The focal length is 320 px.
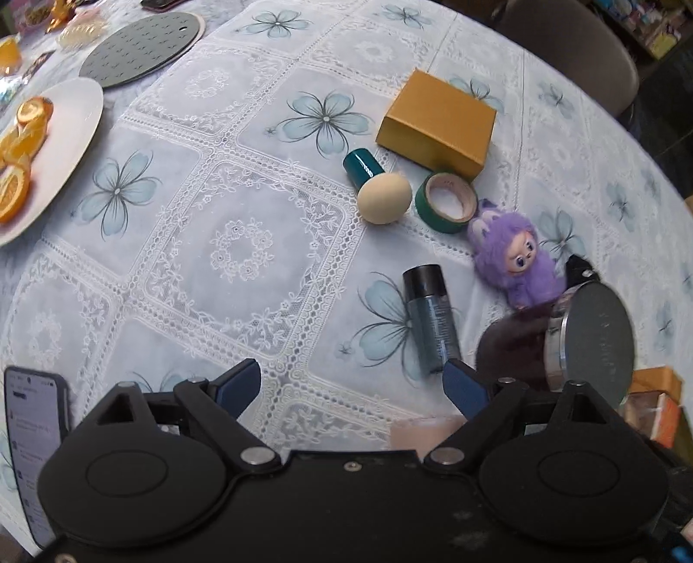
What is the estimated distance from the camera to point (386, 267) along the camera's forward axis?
224mm

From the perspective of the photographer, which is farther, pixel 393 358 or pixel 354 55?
pixel 354 55

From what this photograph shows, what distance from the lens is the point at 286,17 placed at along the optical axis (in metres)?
0.28

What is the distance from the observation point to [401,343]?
212 millimetres

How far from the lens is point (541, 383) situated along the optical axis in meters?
0.15

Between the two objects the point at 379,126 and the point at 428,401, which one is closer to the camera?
the point at 428,401

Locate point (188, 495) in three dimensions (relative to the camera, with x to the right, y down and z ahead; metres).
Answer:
(-0.030, 0.038, 0.044)

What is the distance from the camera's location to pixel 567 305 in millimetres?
140

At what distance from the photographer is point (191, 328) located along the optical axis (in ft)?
0.62

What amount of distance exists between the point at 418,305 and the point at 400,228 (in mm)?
65

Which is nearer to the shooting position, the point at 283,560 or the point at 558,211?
the point at 283,560

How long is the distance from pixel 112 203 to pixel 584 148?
53.2 cm

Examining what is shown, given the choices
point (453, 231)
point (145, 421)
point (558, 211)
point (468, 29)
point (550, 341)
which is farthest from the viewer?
point (468, 29)

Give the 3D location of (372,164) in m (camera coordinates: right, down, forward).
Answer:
(0.013, -0.085, 0.216)

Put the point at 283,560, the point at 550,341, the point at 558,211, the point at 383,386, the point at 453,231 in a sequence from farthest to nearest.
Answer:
1. the point at 558,211
2. the point at 453,231
3. the point at 383,386
4. the point at 550,341
5. the point at 283,560

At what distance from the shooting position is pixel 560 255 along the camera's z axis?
26.3 centimetres

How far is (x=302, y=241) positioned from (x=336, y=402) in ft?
0.36

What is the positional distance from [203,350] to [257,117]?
0.19 meters

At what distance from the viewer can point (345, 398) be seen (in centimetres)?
19.6

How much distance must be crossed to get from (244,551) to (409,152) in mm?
261

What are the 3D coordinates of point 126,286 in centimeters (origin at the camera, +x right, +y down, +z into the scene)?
(-15.8, 0.1, 18.5)

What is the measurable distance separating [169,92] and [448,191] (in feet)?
0.90

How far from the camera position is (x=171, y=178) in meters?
0.21
